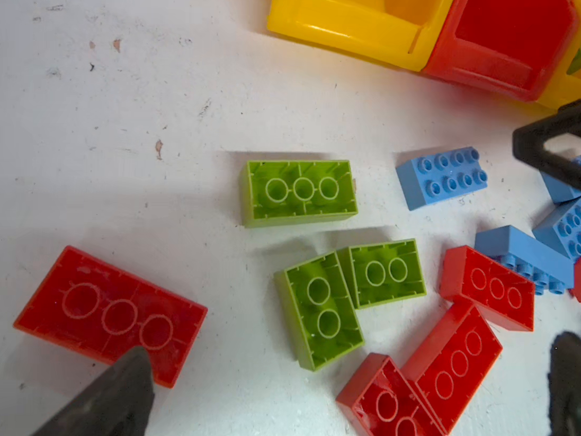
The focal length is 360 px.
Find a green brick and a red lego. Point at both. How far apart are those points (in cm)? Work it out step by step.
Green brick: at (322, 323), depth ≈ 19.0 cm
Red lego: at (93, 308), depth ≈ 14.8 cm
Gap in the image plane ≈ 9.8 cm
Depth gap = 19.0 − 14.8 = 4.2 cm
Distance = √(gap in the image plane² + depth gap²) = √(9.8² + 4.2²) = 10.7 cm
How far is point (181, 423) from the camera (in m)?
0.16
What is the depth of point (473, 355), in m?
0.21
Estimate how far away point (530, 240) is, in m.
0.25
